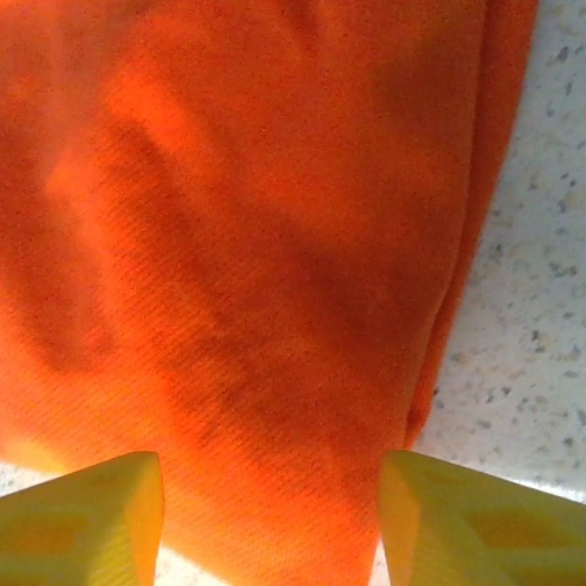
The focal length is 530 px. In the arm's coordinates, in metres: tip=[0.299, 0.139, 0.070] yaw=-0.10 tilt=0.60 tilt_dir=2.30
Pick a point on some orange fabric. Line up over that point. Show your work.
Orange fabric: at (158, 197)
Going straight down, the gripper lands at: (336, 421)
Offset right in the image ≈ -0.038 m
Offset up in the image ≈ 0.052 m
Image right, in the arm's axes = (cos(yaw), sin(yaw)) = (cos(-0.10), sin(-0.10)) = (0.995, -0.100)
Image up, in the arm's axes = (-sin(yaw), cos(yaw)) = (0.100, 0.995)
Move = offset right · image right + offset up · image up = -0.038 · (0.995, -0.100) + 0.052 · (0.100, 0.995) = (-0.033, 0.056) m
New position = tip + move = (0.299, 0.139) + (-0.033, 0.056) = (0.266, 0.195) m
Length of the move = √((-0.033)² + 0.056²) = 0.065 m
Lined up to begin with (within 0.02 m)? 0.065 ≥ 0.02, so no
